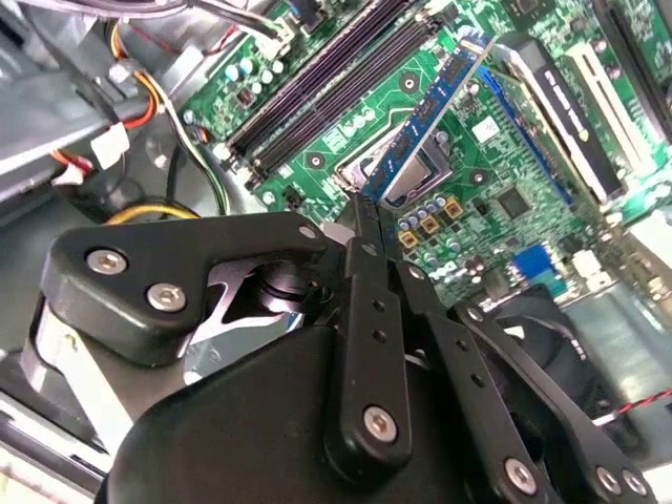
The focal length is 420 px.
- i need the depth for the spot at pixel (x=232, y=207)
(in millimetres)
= 307
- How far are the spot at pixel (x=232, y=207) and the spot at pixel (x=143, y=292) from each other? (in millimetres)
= 241
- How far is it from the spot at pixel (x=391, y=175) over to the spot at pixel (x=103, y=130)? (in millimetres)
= 142
